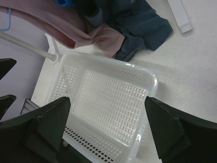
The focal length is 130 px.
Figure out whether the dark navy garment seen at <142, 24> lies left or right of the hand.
right
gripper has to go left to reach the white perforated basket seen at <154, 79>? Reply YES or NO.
NO.
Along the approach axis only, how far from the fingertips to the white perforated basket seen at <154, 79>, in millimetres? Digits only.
110
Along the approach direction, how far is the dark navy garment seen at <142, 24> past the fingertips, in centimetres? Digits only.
33.0
